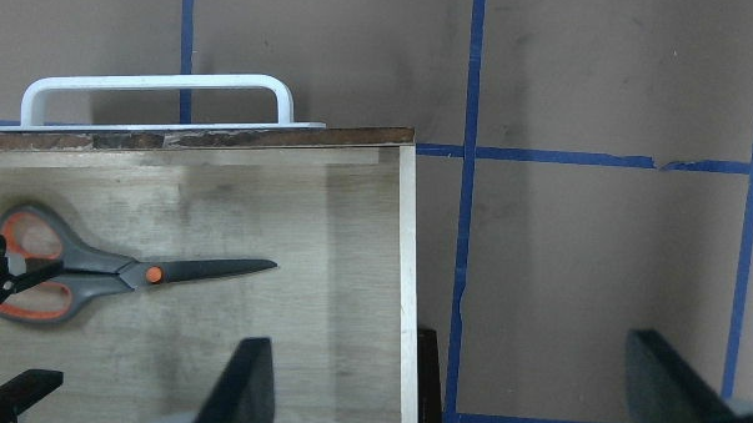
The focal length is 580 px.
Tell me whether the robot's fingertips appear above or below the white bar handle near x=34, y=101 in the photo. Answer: below
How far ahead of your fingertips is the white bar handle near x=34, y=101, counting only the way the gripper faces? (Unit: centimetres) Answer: ~21.0 centimetres
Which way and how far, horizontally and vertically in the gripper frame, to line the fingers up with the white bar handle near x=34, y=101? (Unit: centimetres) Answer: 24.5 centimetres to the left, 6.0 centimetres up
